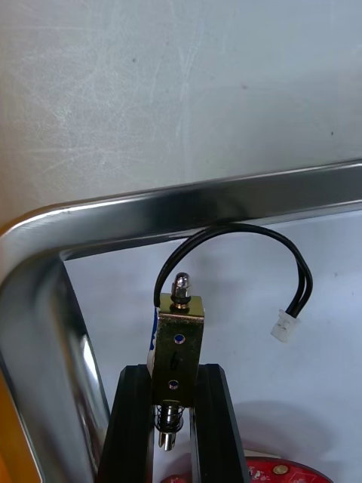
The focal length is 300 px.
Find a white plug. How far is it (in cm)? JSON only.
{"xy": [284, 327], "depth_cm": 12.1}
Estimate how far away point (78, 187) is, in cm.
10.7
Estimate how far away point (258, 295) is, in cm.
11.7
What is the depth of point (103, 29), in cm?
9.5
